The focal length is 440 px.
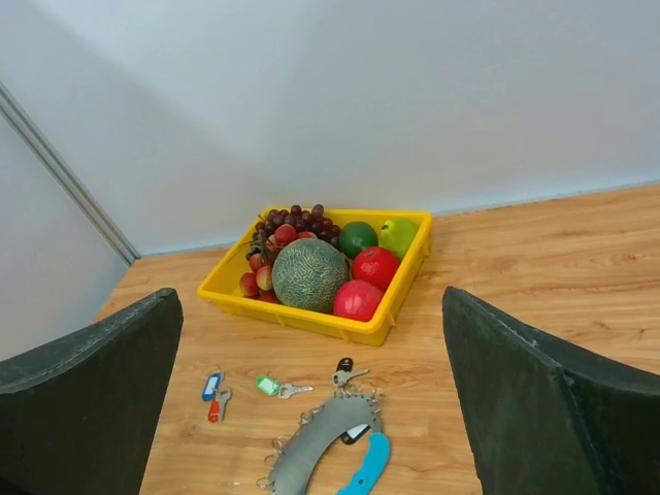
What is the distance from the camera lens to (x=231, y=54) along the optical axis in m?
0.73

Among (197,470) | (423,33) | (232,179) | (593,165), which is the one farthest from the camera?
(232,179)

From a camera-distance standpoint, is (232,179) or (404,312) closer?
(404,312)

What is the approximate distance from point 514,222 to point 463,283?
15.1cm

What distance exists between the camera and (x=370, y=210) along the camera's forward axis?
79.0 centimetres

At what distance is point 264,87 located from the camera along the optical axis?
753mm

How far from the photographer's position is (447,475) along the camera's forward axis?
0.48 metres

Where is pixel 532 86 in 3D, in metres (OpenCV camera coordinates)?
(0.299, -0.238, 0.661)

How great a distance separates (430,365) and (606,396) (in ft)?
1.81

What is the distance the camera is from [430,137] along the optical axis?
0.75 metres

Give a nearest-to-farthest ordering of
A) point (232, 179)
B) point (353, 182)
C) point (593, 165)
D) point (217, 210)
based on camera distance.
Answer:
1. point (593, 165)
2. point (353, 182)
3. point (232, 179)
4. point (217, 210)

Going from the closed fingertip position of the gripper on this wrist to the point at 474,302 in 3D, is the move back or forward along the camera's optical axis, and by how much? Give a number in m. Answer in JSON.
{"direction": "back", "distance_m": 0.026}

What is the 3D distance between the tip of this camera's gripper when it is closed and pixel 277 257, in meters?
0.55

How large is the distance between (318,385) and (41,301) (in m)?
0.67

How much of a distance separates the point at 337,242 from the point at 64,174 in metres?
0.66

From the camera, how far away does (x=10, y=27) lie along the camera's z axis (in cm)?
77.9

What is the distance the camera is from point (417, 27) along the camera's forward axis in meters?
0.64

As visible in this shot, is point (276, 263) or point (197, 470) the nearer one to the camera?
point (197, 470)

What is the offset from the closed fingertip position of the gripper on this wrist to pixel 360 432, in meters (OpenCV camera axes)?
(0.049, 0.212, 0.401)

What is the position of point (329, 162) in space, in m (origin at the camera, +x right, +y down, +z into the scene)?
(-0.002, -0.158, 0.826)

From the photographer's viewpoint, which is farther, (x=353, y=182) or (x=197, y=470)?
(x=353, y=182)

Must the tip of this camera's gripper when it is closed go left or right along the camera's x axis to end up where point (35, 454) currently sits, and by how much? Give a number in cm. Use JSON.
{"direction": "left", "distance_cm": 3.6}

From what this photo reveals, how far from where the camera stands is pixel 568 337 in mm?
555

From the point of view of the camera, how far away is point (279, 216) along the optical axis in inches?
32.06

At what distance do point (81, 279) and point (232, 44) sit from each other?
65.5 cm

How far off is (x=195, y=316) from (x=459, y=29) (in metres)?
0.66

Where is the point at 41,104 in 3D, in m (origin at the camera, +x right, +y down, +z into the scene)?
(-0.596, -0.295, 0.879)
